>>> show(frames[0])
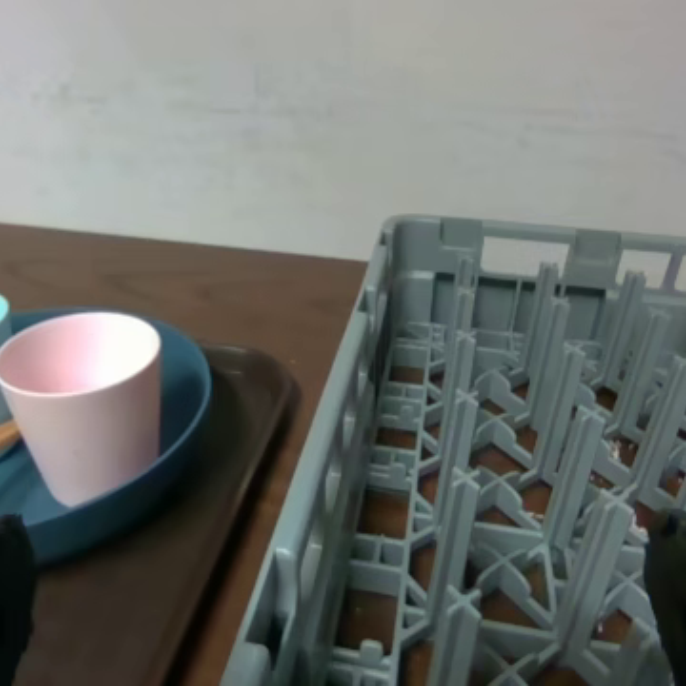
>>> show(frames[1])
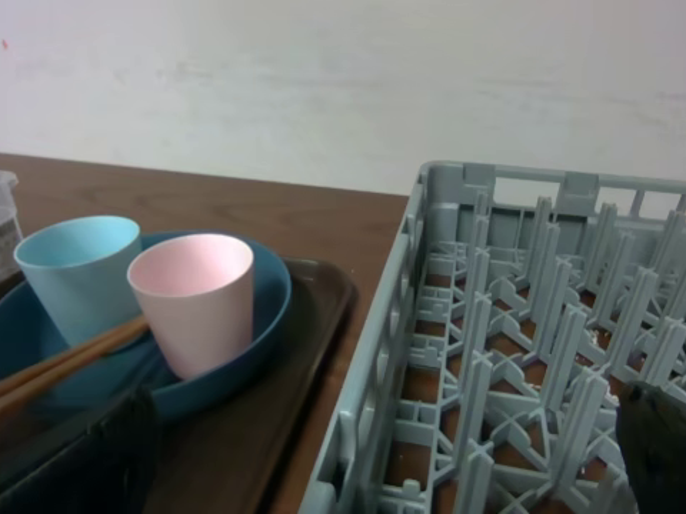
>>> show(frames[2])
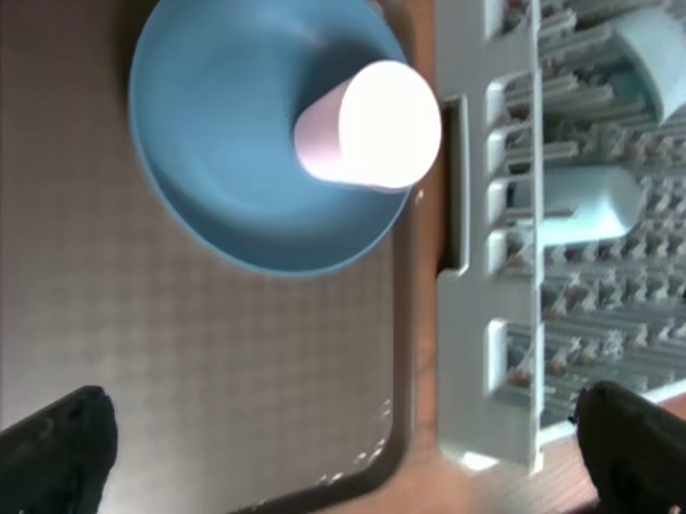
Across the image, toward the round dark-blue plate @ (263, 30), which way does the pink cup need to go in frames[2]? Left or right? left
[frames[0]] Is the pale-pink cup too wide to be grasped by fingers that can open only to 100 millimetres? no
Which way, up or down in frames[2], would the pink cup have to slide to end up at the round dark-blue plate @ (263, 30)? up
